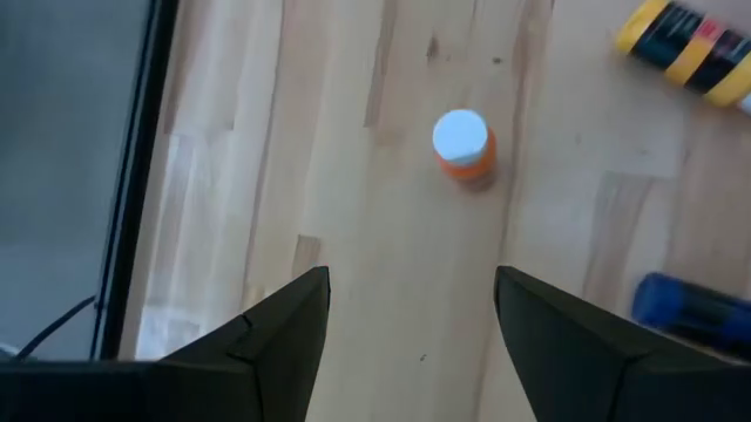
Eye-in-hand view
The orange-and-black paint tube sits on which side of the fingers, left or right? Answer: Looks like right.
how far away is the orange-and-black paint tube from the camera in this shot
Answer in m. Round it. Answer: Estimated at 0.22 m.
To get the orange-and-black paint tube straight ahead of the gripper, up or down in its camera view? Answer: Up.
